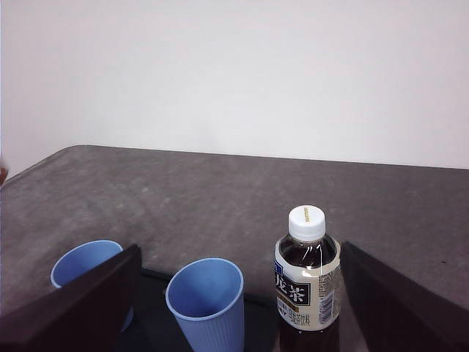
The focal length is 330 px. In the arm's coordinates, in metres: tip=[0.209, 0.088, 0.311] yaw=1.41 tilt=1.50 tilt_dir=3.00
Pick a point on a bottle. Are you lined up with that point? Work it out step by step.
Bottle: at (308, 275)
Where the gripper would land, going straight down: below the picture
Gap right in the picture: about 0.037 m
Gap up in the picture: about 0.113 m
Picture right, in the arm's axes = (cos(yaw), sin(yaw)) = (cos(1.41), sin(1.41)) = (0.160, 0.987)
Picture up, in the arm's axes = (-sin(yaw), cos(yaw)) = (-0.987, 0.160)
Move = gap right * picture right + gap up * picture up = 0.037 * (0.160, 0.987) + 0.113 * (-0.987, 0.160) = (-0.106, 0.055) m
New position = tip + move = (0.209, 0.088) + (-0.106, 0.055) = (0.103, 0.143) m
Length of the move = sqrt((-0.106)^2 + 0.055^2) = 0.119 m
Lined up (within 0.02 m)? 0.119 >= 0.02, so no
